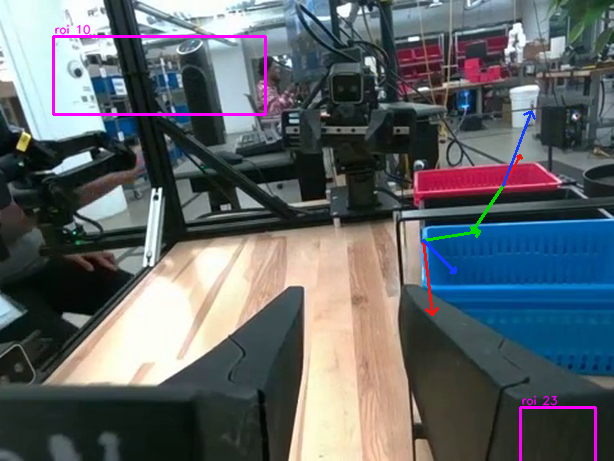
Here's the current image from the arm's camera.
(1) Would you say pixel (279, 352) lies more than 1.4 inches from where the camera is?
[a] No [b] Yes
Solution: b
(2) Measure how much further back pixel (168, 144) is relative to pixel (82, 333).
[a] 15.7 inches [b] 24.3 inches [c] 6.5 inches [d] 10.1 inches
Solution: d
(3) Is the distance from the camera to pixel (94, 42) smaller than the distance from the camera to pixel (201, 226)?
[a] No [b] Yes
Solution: a
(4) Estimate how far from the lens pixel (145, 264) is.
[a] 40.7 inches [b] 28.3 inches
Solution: b
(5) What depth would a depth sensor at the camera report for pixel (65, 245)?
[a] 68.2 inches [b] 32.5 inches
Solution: b
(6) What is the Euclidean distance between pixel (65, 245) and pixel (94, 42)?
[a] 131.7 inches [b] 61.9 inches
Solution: a
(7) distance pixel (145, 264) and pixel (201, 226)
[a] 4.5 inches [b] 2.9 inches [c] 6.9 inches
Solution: c
